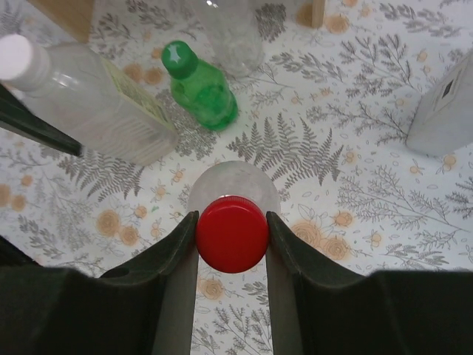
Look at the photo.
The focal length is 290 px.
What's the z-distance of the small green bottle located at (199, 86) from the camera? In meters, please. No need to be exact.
0.30 m.
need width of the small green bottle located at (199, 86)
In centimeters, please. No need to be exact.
6 cm.
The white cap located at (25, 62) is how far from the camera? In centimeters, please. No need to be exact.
22 cm.
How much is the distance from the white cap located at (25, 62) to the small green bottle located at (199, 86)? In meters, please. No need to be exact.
0.15 m.
